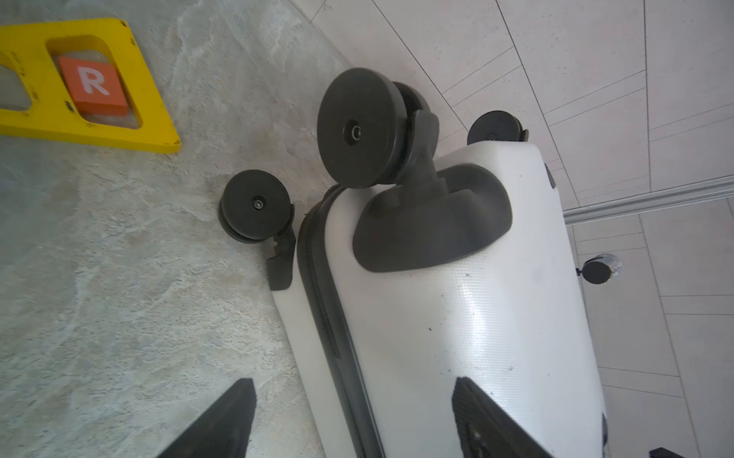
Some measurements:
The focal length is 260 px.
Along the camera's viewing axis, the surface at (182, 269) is 21.1 cm out.
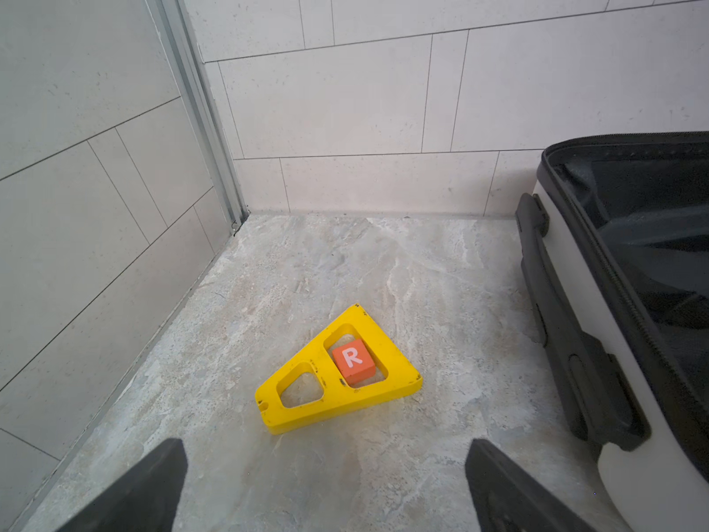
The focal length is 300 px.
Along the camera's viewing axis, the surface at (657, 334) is 16.0 cm out.
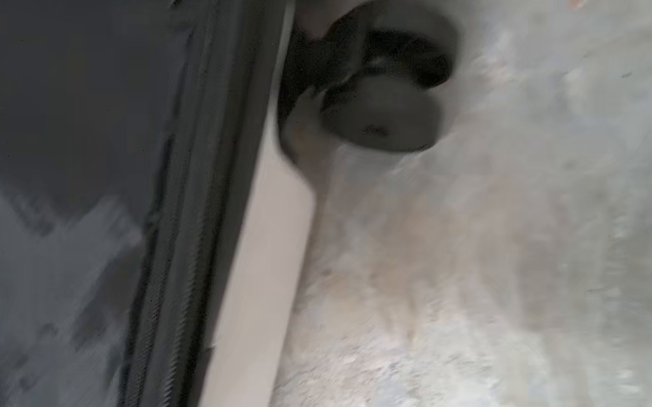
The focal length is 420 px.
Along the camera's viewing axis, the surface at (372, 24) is 19.9 cm out.
